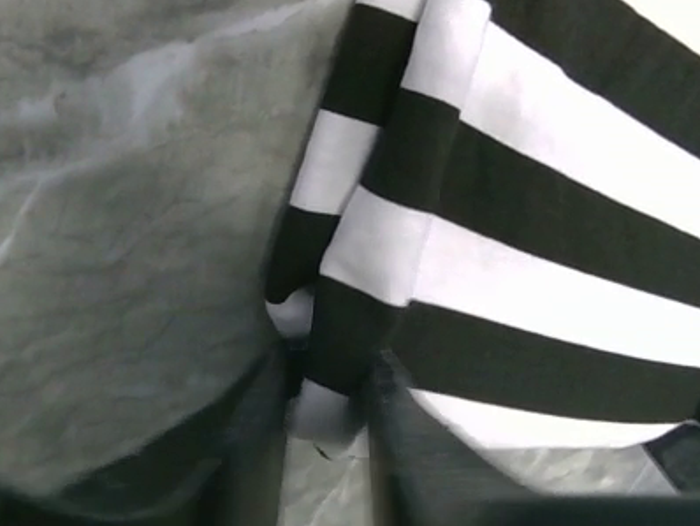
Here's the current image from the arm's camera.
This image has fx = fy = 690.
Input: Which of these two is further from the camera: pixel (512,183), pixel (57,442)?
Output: pixel (512,183)
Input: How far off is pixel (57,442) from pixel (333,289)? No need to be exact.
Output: approx. 0.06 meters
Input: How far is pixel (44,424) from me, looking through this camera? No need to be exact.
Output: approx. 0.13 meters
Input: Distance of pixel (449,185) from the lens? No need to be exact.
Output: approx. 0.14 meters
